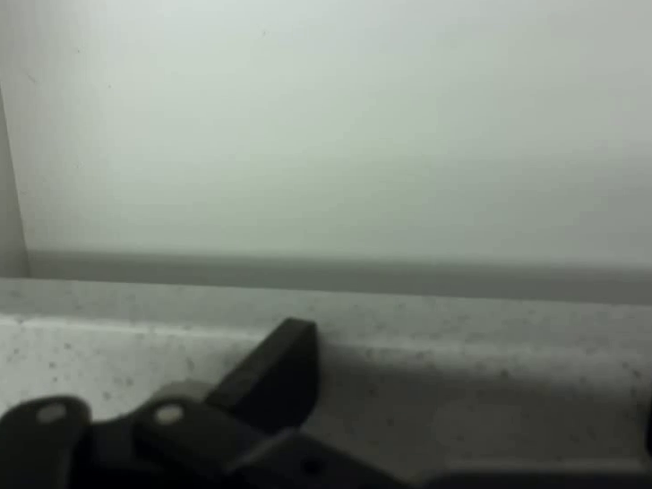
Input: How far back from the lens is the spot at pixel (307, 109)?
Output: 11.8 inches
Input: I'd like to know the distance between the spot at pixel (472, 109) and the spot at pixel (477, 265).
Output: 2.8 inches
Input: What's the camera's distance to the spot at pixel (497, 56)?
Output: 10.9 inches
